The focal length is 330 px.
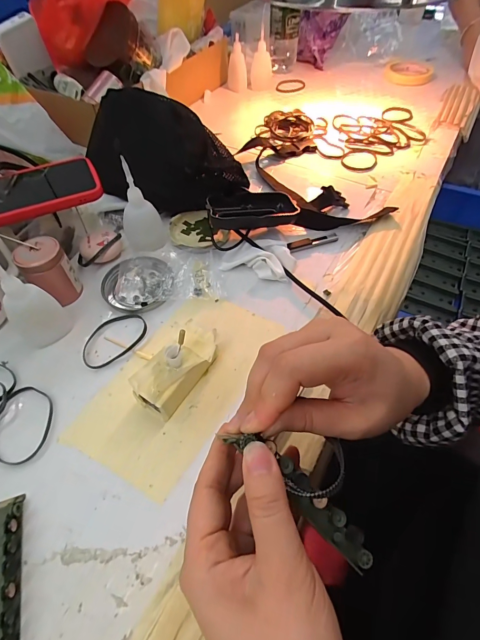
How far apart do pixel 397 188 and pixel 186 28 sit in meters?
0.518

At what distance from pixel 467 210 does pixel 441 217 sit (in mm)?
44

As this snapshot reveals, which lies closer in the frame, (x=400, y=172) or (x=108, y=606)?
(x=108, y=606)

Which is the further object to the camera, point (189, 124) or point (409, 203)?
point (409, 203)

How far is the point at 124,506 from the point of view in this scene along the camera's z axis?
0.841 ft

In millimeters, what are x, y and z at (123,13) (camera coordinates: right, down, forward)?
(-179, -472, 502)

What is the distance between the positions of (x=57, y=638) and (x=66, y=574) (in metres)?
0.032

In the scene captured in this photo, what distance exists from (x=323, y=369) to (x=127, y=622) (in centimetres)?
20.9

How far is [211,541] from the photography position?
17.2cm

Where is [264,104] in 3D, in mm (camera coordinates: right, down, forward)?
(51, -449, 688)

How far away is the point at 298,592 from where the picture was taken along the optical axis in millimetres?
145

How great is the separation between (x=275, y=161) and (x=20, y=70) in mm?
448

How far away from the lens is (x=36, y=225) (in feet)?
1.168

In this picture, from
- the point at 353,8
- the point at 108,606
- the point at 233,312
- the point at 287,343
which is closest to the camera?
the point at 287,343

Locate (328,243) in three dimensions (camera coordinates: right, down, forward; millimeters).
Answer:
(111, -96, 417)

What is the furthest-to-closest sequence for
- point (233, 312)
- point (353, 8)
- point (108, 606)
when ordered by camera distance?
point (353, 8) > point (233, 312) > point (108, 606)

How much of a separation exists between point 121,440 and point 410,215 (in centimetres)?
43.3

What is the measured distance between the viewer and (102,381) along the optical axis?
0.315 m

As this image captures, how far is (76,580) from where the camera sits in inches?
9.10

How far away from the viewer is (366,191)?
19.04 inches

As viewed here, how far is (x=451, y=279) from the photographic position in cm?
59.3

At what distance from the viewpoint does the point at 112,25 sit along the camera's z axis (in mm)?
508

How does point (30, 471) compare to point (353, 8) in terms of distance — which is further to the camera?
point (353, 8)
